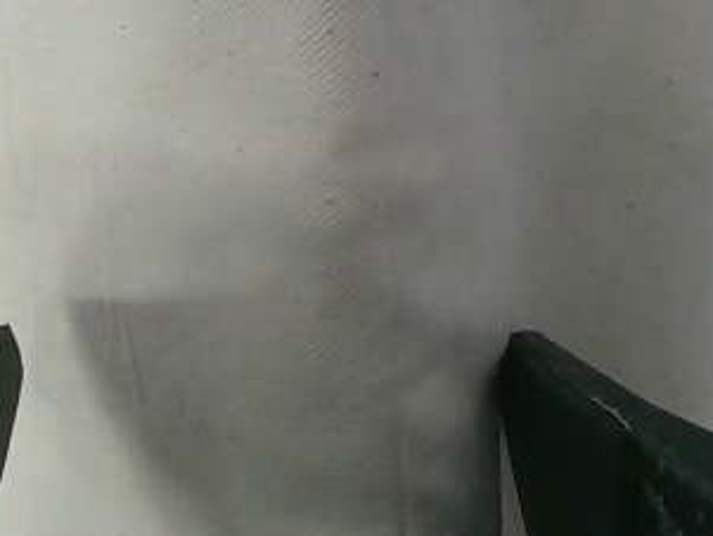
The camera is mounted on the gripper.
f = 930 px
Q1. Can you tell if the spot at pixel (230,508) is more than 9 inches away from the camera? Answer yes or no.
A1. no

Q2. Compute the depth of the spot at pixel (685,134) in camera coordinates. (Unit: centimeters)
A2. about 14.5 centimeters

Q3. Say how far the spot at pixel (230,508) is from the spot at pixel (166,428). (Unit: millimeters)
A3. about 16 millimeters

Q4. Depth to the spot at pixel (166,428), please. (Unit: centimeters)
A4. about 14.7 centimeters

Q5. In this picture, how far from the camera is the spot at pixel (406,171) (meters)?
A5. about 0.125 meters

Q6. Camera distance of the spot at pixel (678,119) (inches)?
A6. about 5.7 inches

